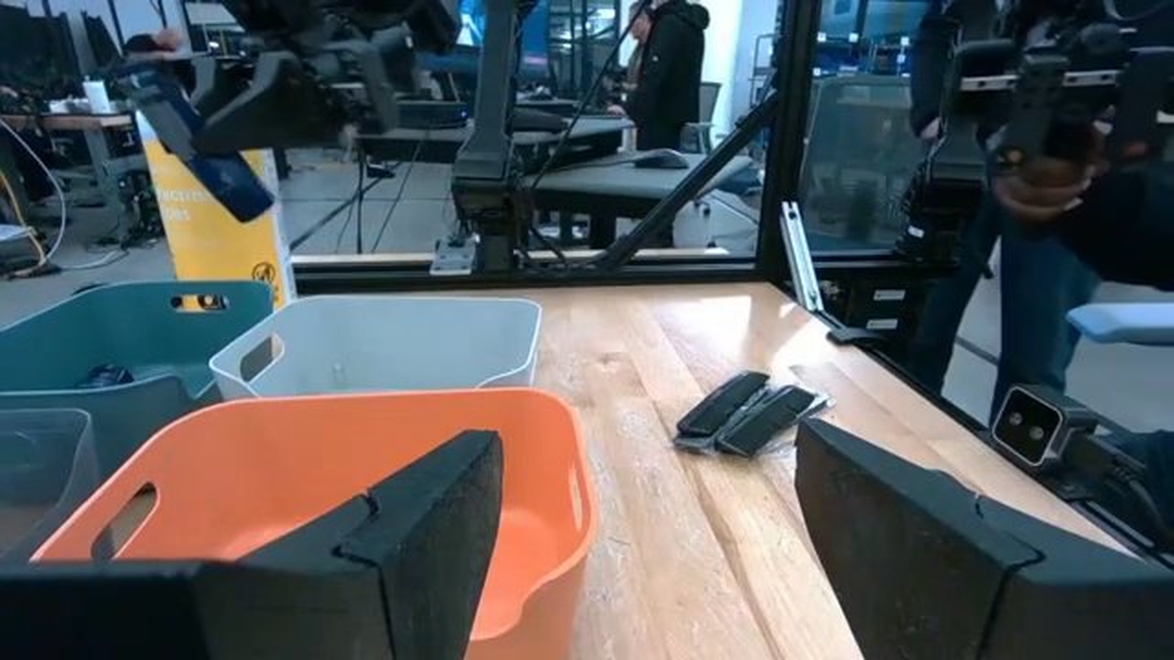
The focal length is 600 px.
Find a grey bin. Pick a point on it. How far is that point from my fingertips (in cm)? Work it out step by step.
Where the fingertips would meet: pixel (647, 439), depth ~ 11.0 cm
Grey bin: pixel (340, 345), depth ~ 48.1 cm
Forward = object depth - fingertip depth = 48.1 - 11.0 = 37.1 cm
Right of the fingertips ~ -21.4 cm
Down from the fingertips ~ -1.1 cm
Distance = sqrt(forward**2 + right**2 + down**2) = sqrt(37.1**2 + (-21.4)**2 + (-1.1)**2) = 42.8 cm
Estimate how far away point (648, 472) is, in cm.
39.9
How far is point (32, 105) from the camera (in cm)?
329.8
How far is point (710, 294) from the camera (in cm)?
74.1
